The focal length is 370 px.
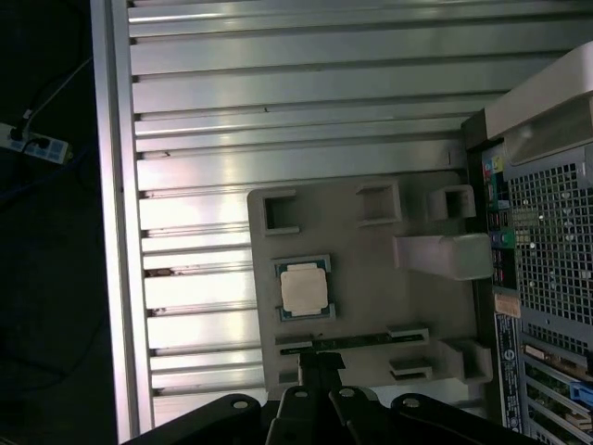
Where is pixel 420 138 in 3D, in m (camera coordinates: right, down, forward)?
(0.129, -0.092, 0.377)

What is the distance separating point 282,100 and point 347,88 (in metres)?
0.07

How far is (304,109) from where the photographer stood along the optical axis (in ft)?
1.23

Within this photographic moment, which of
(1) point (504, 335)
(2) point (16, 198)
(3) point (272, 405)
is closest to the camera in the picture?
(3) point (272, 405)

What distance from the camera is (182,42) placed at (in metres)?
0.37

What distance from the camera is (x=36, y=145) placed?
1.13 metres

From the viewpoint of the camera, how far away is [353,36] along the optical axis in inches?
14.83

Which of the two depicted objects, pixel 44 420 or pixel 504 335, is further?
pixel 44 420

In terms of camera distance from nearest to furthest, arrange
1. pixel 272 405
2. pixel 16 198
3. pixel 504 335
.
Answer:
1. pixel 272 405
2. pixel 504 335
3. pixel 16 198

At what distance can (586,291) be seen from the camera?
0.25 meters

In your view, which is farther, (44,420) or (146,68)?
(44,420)

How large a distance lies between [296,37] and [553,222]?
0.955 ft

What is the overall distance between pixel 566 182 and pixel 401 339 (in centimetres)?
18.7

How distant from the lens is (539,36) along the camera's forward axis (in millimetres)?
379

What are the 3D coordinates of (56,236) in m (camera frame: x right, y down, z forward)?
(-0.747, 0.028, 1.138)

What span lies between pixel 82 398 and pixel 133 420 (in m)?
0.99

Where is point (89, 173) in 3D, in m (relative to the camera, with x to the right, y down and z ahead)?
(-0.645, -0.170, 1.144)

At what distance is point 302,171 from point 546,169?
0.21 m

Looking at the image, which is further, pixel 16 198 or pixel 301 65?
pixel 16 198

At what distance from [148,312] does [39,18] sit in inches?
50.54

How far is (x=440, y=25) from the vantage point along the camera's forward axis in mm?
378

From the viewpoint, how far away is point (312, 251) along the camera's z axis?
36.4 cm

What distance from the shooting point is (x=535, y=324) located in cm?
29.9
